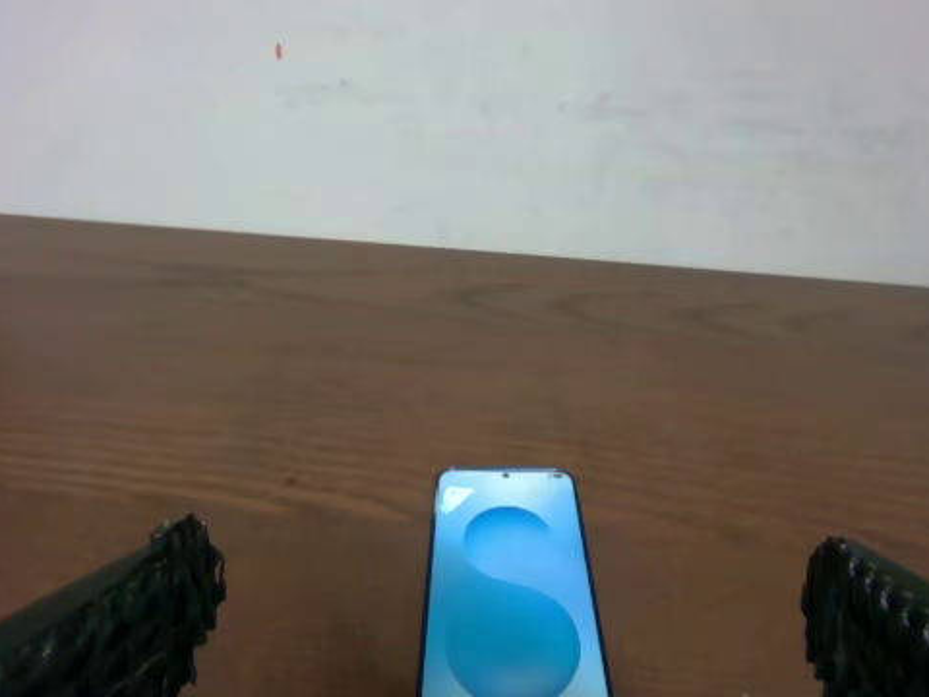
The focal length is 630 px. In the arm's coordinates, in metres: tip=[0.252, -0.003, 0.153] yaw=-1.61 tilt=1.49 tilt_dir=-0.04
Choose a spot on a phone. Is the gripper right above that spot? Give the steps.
Phone: pixel (509, 628)
Going straight down, the gripper lands: below the image
Error right in the image ≈ 0.012 m
Error up in the image ≈ 0.101 m
Image right, in the arm's axes = (cos(yaw), sin(yaw)) = (cos(-1.61), sin(-1.61)) = (-0.039, -0.999)
Image up, in the arm's axes = (-sin(yaw), cos(yaw)) = (0.999, -0.039)
Move = error right × image right + error up × image up = 0.012 × (-0.039, -0.999) + 0.101 × (0.999, -0.039) = (0.100, -0.016) m
Target = tip + move = (0.252, -0.003) + (0.100, -0.016) = (0.352, -0.019) m
Distance to move = √(0.100² + (-0.016)²) = 0.101 m
Lined up (within 0.02 m)? 0.101 ≥ 0.02, so no
